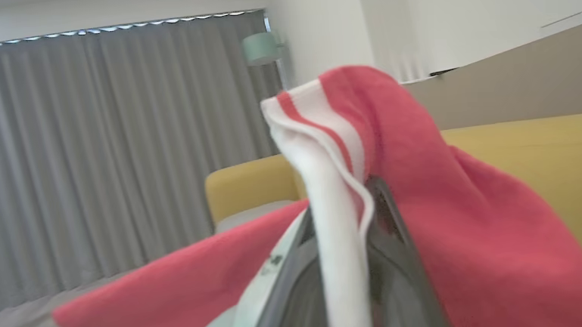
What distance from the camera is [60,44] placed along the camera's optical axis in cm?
333.7

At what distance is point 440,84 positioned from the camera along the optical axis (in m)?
1.393

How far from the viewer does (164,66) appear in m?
3.505

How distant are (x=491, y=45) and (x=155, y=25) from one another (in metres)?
3.017

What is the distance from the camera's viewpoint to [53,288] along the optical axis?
3.264 m

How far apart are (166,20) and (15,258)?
2.319 metres

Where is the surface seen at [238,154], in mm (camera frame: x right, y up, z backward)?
(-471, 87, -3617)

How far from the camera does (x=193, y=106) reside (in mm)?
3544

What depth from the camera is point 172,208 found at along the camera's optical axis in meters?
3.487

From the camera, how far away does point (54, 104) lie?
3.315 m

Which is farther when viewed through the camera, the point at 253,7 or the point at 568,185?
the point at 253,7

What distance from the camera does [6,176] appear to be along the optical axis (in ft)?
10.599

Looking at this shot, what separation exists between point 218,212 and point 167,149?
105.1 cm

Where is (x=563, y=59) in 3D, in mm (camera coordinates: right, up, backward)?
(716, 277, -863)

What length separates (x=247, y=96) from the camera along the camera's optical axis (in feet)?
11.990

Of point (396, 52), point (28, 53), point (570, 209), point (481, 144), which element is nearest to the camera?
point (570, 209)

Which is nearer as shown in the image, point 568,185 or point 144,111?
point 568,185

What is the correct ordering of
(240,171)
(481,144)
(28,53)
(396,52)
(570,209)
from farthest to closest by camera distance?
(28,53), (240,171), (396,52), (481,144), (570,209)

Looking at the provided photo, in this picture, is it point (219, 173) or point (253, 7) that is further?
point (253, 7)

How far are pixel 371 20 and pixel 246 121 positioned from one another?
2026 mm

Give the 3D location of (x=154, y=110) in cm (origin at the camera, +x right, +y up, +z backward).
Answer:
(-117.7, 47.0, -347.5)

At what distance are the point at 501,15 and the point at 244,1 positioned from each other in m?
2.831

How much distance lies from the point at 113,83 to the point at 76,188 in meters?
0.933
